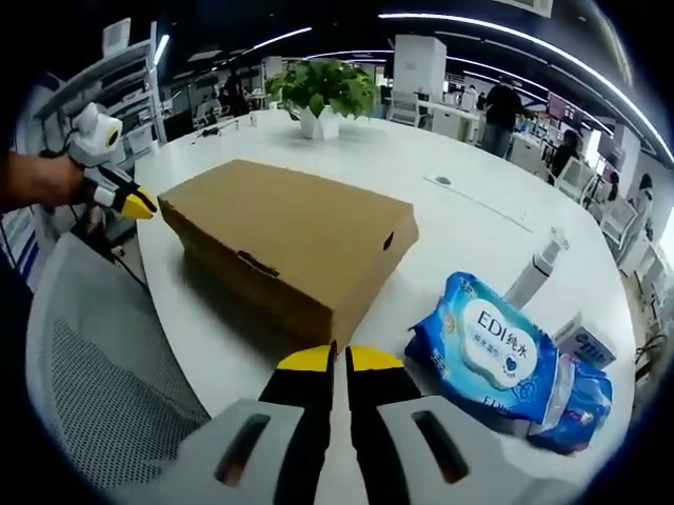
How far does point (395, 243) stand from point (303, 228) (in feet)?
0.256

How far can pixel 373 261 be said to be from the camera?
15.1 cm

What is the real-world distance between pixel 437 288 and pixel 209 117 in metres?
6.220

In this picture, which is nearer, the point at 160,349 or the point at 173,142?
the point at 160,349

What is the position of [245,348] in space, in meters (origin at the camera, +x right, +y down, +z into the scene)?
(-0.094, 0.103, 0.197)

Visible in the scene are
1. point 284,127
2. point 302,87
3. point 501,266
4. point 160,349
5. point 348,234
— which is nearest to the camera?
point 348,234

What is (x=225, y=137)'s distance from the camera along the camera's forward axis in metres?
0.884

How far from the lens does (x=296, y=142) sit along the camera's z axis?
0.694m

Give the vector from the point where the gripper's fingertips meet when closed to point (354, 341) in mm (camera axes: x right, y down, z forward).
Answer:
(5, 37, 80)

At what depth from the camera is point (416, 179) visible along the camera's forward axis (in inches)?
18.87

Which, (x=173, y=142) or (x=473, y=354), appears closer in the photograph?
(x=473, y=354)

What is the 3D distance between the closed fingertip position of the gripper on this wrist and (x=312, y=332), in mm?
38

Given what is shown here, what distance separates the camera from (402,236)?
7.73 inches

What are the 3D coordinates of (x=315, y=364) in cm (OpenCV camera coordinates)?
(-1.0, 5.2, 9.0)

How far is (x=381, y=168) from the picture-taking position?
0.516m

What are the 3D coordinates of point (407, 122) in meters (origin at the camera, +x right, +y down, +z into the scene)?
(1.041, -1.901, 2.838)

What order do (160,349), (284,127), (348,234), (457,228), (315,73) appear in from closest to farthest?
(348,234) < (160,349) < (457,228) < (315,73) < (284,127)

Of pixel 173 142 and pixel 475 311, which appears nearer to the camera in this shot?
pixel 475 311

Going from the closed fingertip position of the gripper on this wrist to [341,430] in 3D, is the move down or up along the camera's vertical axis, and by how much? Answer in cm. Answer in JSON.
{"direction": "down", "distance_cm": 10.0}

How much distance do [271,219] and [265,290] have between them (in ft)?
0.215

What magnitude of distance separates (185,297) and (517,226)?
60.4cm

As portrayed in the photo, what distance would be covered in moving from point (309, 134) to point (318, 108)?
177 mm

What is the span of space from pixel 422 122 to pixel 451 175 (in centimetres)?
300.7

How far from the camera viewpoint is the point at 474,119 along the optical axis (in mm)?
2267

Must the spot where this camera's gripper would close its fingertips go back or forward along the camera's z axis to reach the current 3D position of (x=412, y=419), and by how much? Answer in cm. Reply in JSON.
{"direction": "back", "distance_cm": 7.8}

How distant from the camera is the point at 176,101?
12.246 ft

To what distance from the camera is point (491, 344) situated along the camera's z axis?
157mm
